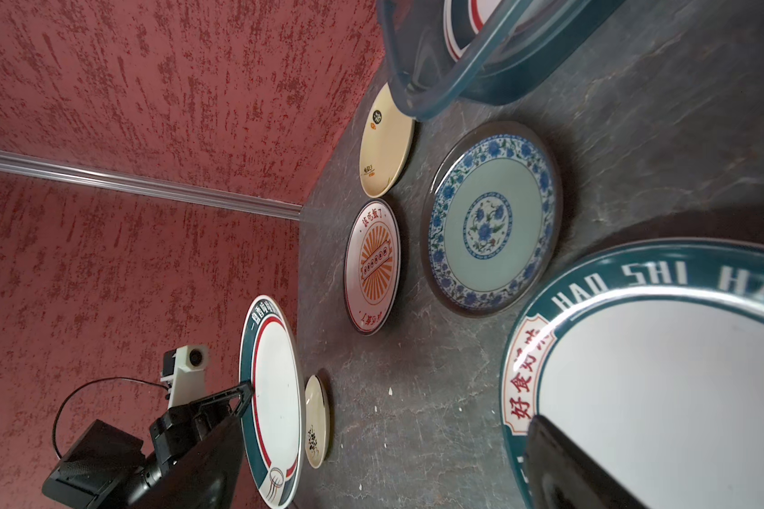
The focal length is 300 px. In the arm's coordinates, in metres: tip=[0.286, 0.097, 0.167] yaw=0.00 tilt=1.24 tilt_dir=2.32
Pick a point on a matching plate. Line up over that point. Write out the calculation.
Matching plate: pixel (663, 350)
Where the gripper would land: (630, 405)
Error right in the picture ~ 0.020 m
Error up in the picture ~ 0.026 m
Picture right, in the arm's axes = (cos(yaw), sin(yaw)) = (cos(0.00), sin(0.00)) = (1.000, 0.000)
Picture up, in the arm's axes = (-sin(yaw), cos(yaw)) = (0.000, 1.000)
Move = error right * picture right + error up * picture up = 0.020 * (1.000, 0.000) + 0.026 * (0.000, 1.000) = (0.020, 0.026) m
Goal = tip + move = (0.286, 0.097) + (0.020, 0.026) = (0.306, 0.123) m
Distance to move = sqrt(0.020**2 + 0.026**2) = 0.033 m
Lined up to begin with (within 0.02 m)? 0.033 >= 0.02, so no
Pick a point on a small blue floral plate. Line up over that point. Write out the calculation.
Small blue floral plate: pixel (494, 198)
Where the gripper would land: (630, 405)
Error right in the picture ~ -0.065 m
Error up in the picture ~ 0.145 m
Picture right, in the arm's axes = (cos(yaw), sin(yaw)) = (cos(0.00), sin(0.00)) = (1.000, 0.000)
Picture up, in the arm's axes = (-sin(yaw), cos(yaw)) = (0.000, 1.000)
Move = error right * picture right + error up * picture up = -0.065 * (1.000, 0.000) + 0.145 * (0.000, 1.000) = (-0.065, 0.145) m
Goal = tip + move = (0.286, 0.097) + (-0.065, 0.145) = (0.221, 0.242) m
Distance to move = sqrt((-0.065)**2 + 0.145**2) = 0.159 m
Lined up to begin with (within 0.02 m)? 0.159 >= 0.02, so no
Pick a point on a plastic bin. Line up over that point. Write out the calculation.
Plastic bin: pixel (509, 59)
Where the gripper would land: (630, 405)
Error right in the picture ~ -0.011 m
Error up in the picture ~ 0.215 m
Picture right, in the arm's axes = (cos(yaw), sin(yaw)) = (cos(0.00), sin(0.00)) = (1.000, 0.000)
Picture up, in the arm's axes = (-sin(yaw), cos(yaw)) = (0.000, 1.000)
Move = error right * picture right + error up * picture up = -0.011 * (1.000, 0.000) + 0.215 * (0.000, 1.000) = (-0.011, 0.215) m
Goal = tip + move = (0.286, 0.097) + (-0.011, 0.215) = (0.275, 0.312) m
Distance to move = sqrt((-0.011)**2 + 0.215**2) = 0.215 m
Lined up to begin with (within 0.02 m)? 0.215 >= 0.02, so no
